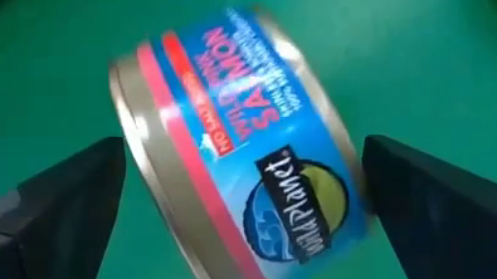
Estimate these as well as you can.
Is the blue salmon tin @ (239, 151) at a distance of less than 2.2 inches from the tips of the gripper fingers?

yes

